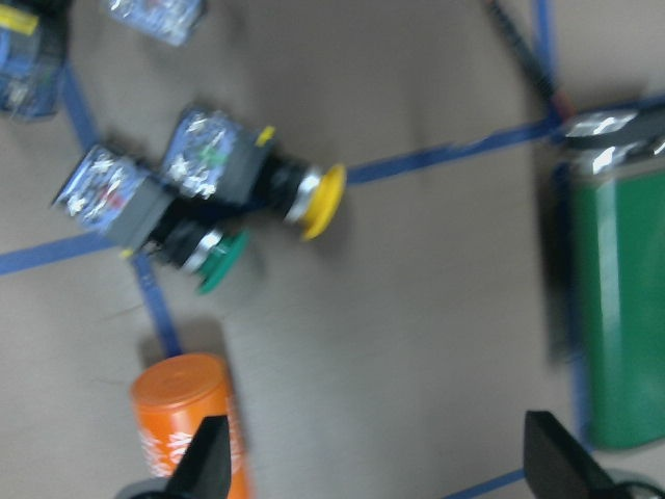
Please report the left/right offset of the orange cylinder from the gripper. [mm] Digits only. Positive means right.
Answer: -86
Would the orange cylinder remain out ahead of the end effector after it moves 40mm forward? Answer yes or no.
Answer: yes
